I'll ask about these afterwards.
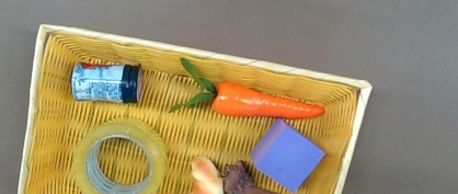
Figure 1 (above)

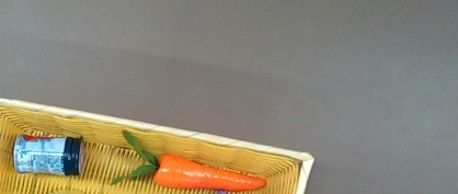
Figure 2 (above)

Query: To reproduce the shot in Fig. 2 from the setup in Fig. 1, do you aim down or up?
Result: up
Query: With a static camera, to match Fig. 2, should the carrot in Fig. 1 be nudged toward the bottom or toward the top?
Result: toward the bottom
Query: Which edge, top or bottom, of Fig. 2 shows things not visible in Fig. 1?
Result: top
